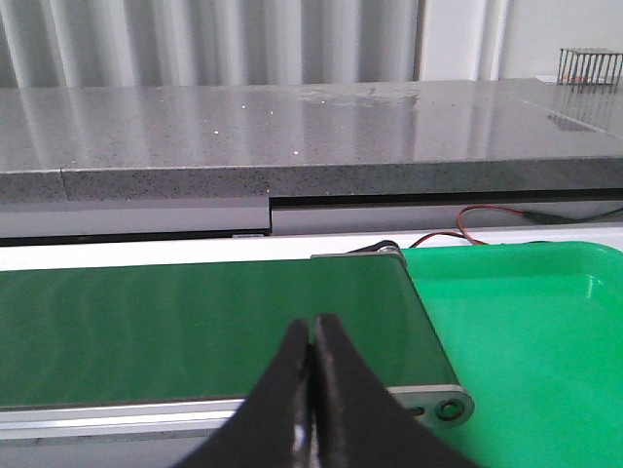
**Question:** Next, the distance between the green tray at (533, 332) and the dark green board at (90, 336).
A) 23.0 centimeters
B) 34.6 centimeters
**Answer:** B

